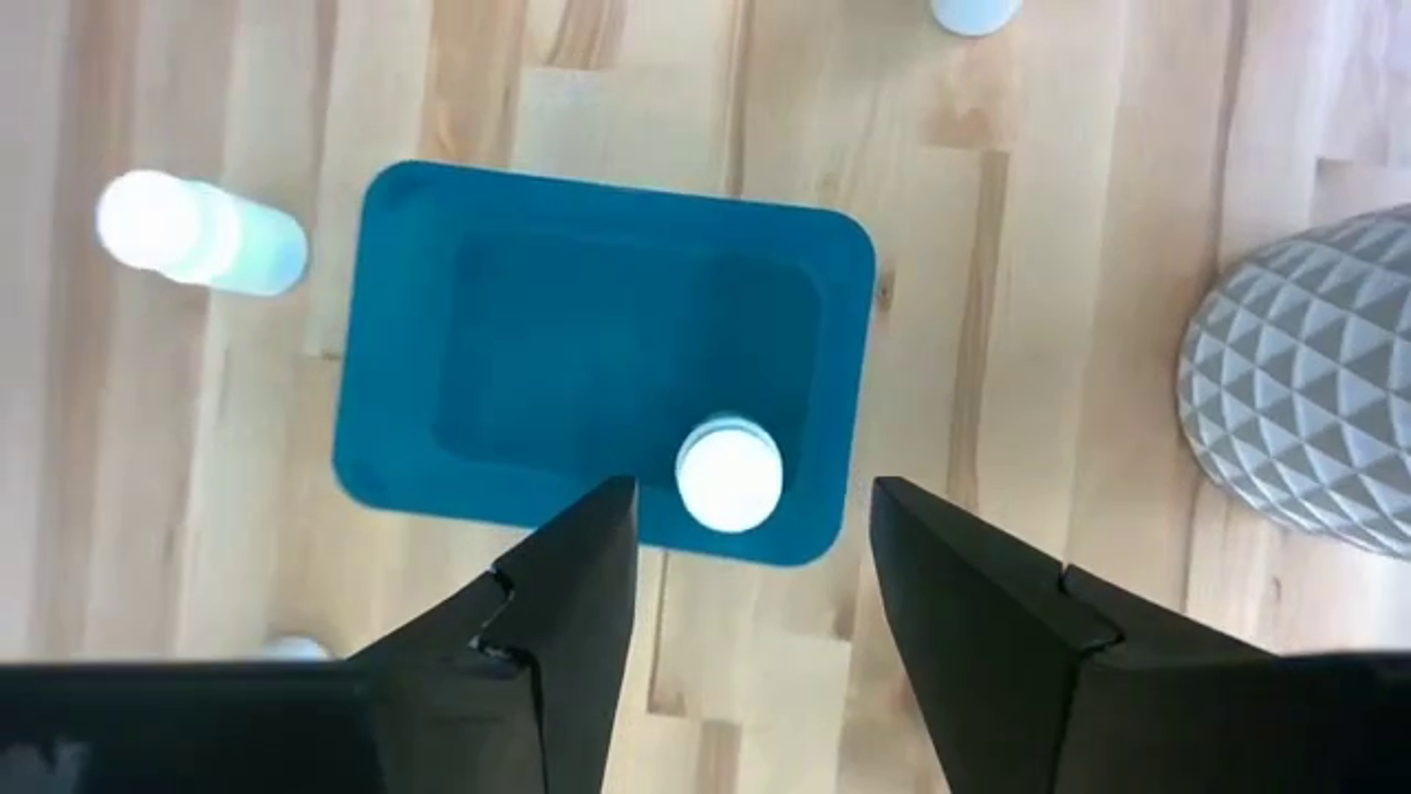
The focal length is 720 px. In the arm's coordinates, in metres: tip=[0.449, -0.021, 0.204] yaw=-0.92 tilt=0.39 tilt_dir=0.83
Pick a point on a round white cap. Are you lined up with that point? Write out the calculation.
Round white cap: pixel (728, 464)
Spot straight below the gripper: (762, 457)
Offset right in the image ≈ -0.012 m
Offset up in the image ≈ -0.002 m
Image right, in the arm's axes = (cos(yaw), sin(yaw)) = (cos(-0.92), sin(-0.92)) = (0.606, -0.796)
Image up, in the arm's axes = (-sin(yaw), cos(yaw)) = (0.796, 0.606)
Move = offset right × image right + offset up × image up = -0.012 × (0.606, -0.796) + (-0.002) × (0.796, 0.606) = (-0.009, 0.008) m
Target = tip + move = (0.449, -0.021) + (-0.009, 0.008) = (0.440, -0.013) m
Length of the move = √((-0.009)² + 0.008²) = 0.012 m
Lined up (within 0.02 m)? 0.012 < 0.02, so yes
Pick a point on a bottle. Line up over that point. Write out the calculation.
Bottle: pixel (184, 230)
Spot straight below the gripper: (762, 457)
Offset right in the image ≈ -0.209 m
Offset up in the image ≈ 0.080 m
Image right, in the arm's axes = (cos(yaw), sin(yaw)) = (cos(-0.92), sin(-0.92)) = (0.606, -0.796)
Image up, in the arm's axes = (-sin(yaw), cos(yaw)) = (0.796, 0.606)
Move = offset right × image right + offset up × image up = -0.209 × (0.606, -0.796) + 0.080 × (0.796, 0.606) = (-0.063, 0.215) m
Target = tip + move = (0.449, -0.021) + (-0.063, 0.215) = (0.386, 0.194) m
Length of the move = √((-0.063)² + 0.215²) = 0.224 m
Already lined up (within 0.02 m)? 0.224 ≥ 0.02, so no
